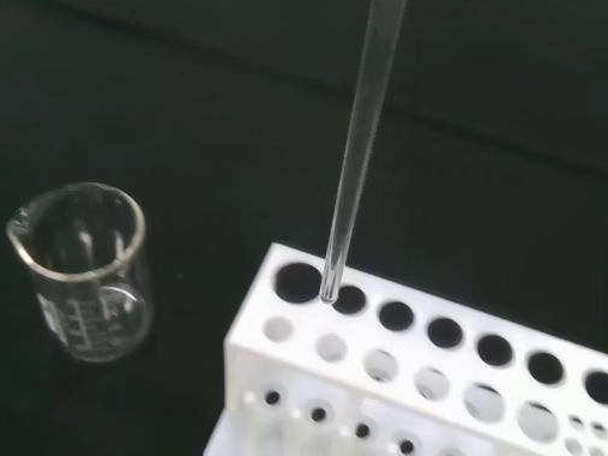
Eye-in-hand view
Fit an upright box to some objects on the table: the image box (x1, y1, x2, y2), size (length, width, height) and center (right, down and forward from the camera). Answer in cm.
small clear glass object: [6, 182, 153, 362]; [7.0, 6.6, 9.8]; [-13.0, 2.9, 46.9] cm

